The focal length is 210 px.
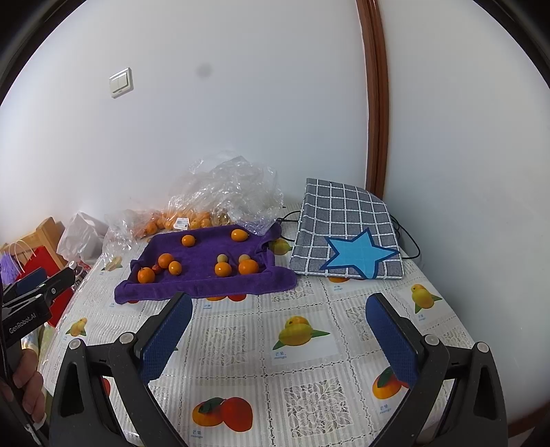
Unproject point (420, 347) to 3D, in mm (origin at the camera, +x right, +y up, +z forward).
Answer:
(54, -44, 59)

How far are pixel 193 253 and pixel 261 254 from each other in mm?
184

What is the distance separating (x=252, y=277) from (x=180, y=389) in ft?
0.77

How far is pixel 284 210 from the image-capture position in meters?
0.65

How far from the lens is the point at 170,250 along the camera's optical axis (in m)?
0.52

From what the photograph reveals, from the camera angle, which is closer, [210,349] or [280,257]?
[210,349]

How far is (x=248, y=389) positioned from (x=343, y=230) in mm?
395

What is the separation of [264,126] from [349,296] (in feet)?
1.71

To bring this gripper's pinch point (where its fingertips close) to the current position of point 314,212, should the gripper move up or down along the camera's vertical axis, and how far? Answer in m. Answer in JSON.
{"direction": "up", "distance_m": 0.090}

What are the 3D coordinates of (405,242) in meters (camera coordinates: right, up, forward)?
(0.382, -0.027, 0.558)

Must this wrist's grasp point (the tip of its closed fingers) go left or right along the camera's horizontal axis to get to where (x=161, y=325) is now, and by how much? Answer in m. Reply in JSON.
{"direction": "left", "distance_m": 0.052}

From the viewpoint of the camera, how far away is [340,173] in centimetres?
69.2

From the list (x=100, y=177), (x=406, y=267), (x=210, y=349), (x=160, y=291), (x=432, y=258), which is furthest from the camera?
(x=100, y=177)

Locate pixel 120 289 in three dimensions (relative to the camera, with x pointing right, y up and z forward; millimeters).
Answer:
(-346, -122, 356)

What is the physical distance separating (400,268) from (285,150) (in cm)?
47.8

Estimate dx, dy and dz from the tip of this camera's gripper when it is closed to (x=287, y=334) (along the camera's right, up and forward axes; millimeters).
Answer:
(13, -121, 176)

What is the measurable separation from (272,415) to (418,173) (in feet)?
1.99

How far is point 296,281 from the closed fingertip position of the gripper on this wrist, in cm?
27.5

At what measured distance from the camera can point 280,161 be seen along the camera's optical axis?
2.134 ft

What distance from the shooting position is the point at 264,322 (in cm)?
33.0

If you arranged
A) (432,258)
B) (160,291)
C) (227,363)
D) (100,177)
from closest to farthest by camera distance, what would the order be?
1. (227,363)
2. (160,291)
3. (432,258)
4. (100,177)

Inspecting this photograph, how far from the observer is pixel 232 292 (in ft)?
1.26

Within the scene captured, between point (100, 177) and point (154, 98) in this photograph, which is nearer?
point (154, 98)

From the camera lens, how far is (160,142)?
559mm

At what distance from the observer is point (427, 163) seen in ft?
1.36

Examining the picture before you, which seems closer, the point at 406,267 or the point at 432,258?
the point at 406,267

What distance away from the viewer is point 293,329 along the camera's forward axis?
12.36 inches
